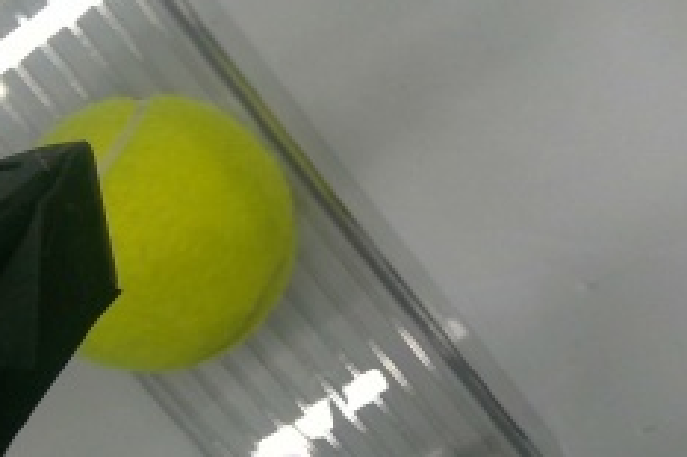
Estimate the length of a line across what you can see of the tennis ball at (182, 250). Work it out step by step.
True span ≈ 6.0 cm
Edges: (155, 98), (203, 359)
Span in the image = √((203 − 155)² + (359 − 98)²) = 265 px
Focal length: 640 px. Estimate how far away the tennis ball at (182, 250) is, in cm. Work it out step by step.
Distance = focal length × true span ÷ span in the image = 640 × 6.0 ÷ 265 = 14.5 cm
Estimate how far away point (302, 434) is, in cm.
20.9
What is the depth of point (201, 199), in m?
0.133
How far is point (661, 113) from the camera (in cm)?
19.7
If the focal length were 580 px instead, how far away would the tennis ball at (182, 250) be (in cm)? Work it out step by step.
Distance = focal length × true span ÷ span in the image = 580 × 6.0 ÷ 265 = 13.1 cm
